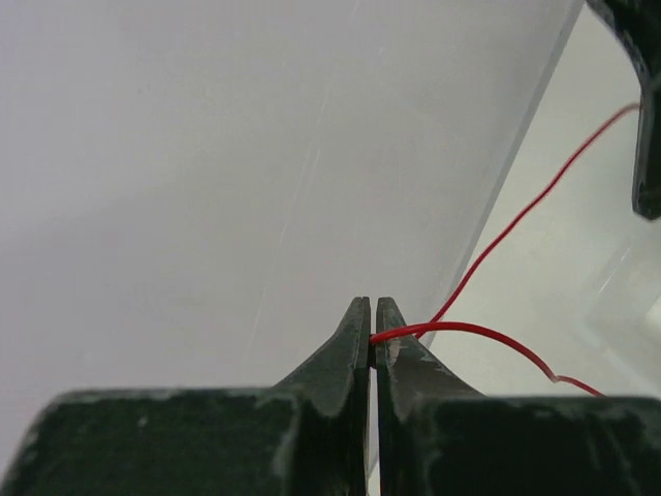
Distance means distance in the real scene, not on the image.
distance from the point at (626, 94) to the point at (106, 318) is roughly 56.0 centimeters
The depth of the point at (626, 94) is 40.1 centimeters.
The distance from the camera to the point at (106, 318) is 47.3 centimeters.
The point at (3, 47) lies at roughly 36.5 centimeters from the camera.
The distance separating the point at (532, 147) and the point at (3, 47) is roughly 50.0 centimeters.
